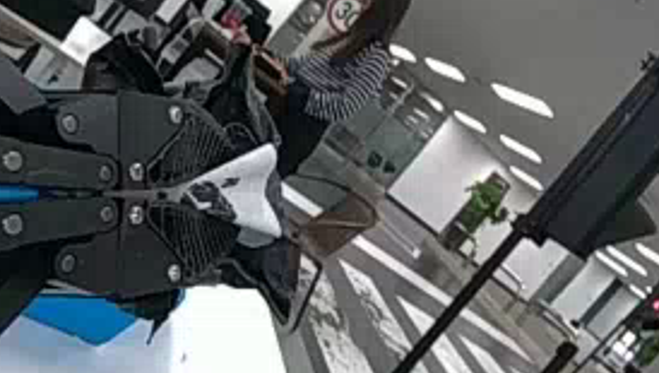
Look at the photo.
Seen from the camera, of pixel (x=441, y=275) and pixel (x=626, y=150) the further one is pixel (x=441, y=275).
Seen from the camera, of pixel (x=628, y=150) and pixel (x=453, y=186) the further one is pixel (x=453, y=186).
Seen from the camera, of pixel (x=643, y=39) and pixel (x=306, y=369) the further one is pixel (x=643, y=39).
Pixel (x=436, y=145) is at a depth of 6.10 m.
